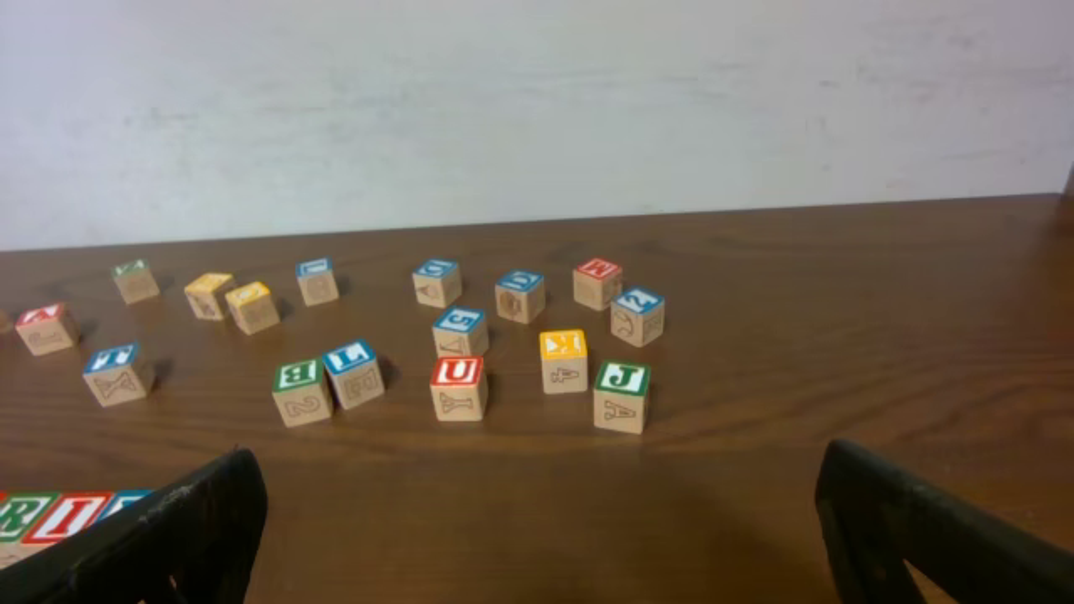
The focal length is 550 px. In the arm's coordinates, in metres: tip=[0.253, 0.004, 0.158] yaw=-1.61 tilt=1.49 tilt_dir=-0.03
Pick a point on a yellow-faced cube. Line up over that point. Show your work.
Yellow-faced cube: pixel (564, 354)
Where the gripper would land: below the image
Error right in the image ≈ 0.008 m
Error up in the image ≈ 0.225 m
Image right, in the arm's axes = (cos(yaw), sin(yaw)) = (cos(-1.61), sin(-1.61)) = (-0.039, -0.999)
Image up, in the arm's axes = (-sin(yaw), cos(yaw)) = (0.999, -0.039)
Move = error right × image right + error up × image up = 0.008 × (-0.039, -0.999) + 0.225 × (0.999, -0.039) = (0.224, -0.017) m
Goal = tip + move = (0.253, 0.004) + (0.224, -0.017) = (0.477, -0.013) m
Distance to move = √(0.224² + (-0.017)²) = 0.225 m
Lined up before the move (within 0.02 m)? 0.225 ≥ 0.02, so no
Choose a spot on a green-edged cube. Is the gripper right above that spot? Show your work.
Green-edged cube: pixel (299, 388)
Where the gripper would land: below the image
Error right in the image ≈ -0.161 m
Error up in the image ≈ 0.206 m
Image right, in the arm's axes = (cos(yaw), sin(yaw)) = (cos(-1.61), sin(-1.61)) = (-0.039, -0.999)
Image up, in the arm's axes = (-sin(yaw), cos(yaw)) = (0.999, -0.039)
Move = error right × image right + error up × image up = -0.161 × (-0.039, -0.999) + 0.206 × (0.999, -0.039) = (0.212, 0.153) m
Goal = tip + move = (0.253, 0.004) + (0.212, 0.153) = (0.465, 0.157) m
Distance to move = √(0.212² + 0.153²) = 0.261 m
Lined up (within 0.02 m)? 0.261 ≥ 0.02, so no
